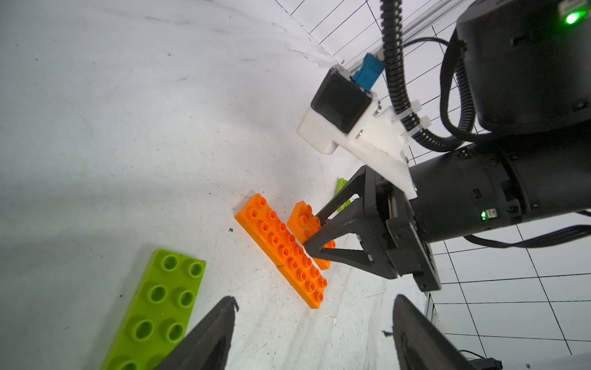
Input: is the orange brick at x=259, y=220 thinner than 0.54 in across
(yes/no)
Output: no
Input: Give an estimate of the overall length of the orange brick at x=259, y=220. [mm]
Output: 62 mm
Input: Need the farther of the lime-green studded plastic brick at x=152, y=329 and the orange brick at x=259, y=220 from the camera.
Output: the orange brick
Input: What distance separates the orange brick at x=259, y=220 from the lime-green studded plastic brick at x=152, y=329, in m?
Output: 0.100 m
